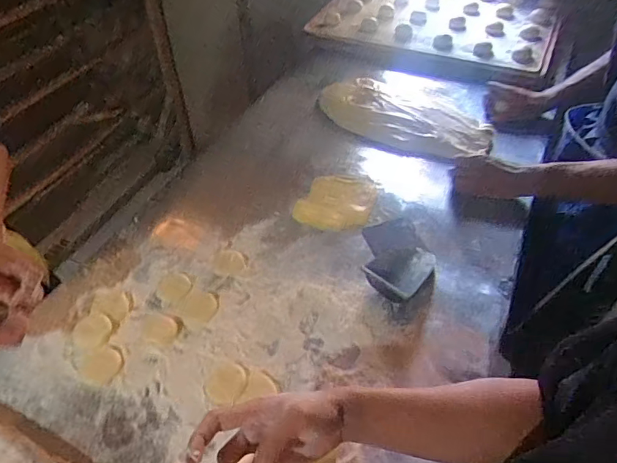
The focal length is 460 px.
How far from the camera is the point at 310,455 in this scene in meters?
0.448

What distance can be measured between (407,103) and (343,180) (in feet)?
1.050

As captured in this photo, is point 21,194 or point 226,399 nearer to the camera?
point 226,399

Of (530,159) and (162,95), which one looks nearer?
(530,159)

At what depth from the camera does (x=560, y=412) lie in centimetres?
44.3

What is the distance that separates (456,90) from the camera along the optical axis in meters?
1.189

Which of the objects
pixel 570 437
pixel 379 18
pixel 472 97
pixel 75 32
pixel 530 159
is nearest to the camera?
pixel 570 437

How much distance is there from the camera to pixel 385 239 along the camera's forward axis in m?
0.791

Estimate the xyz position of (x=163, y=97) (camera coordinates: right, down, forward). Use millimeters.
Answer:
(-669, -621, 2135)

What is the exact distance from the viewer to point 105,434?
0.575m

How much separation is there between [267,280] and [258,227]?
0.121 meters

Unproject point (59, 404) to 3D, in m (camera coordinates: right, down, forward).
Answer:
(-0.325, 0.226, 0.604)

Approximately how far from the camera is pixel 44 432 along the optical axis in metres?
0.573

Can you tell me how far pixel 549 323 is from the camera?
0.957 meters

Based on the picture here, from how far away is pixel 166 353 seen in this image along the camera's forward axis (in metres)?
0.648

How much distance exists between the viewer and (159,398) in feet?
1.991

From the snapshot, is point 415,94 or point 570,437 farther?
point 415,94

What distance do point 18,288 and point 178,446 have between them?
281mm

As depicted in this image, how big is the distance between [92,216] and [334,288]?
6.518 feet

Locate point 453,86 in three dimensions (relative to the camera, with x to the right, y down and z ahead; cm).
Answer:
(37.8, -37.7, 120.2)

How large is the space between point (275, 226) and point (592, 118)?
692 mm

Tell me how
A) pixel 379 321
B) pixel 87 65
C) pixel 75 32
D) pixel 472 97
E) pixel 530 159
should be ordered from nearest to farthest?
pixel 379 321 < pixel 530 159 < pixel 472 97 < pixel 75 32 < pixel 87 65

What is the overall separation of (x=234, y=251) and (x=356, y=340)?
0.831 ft
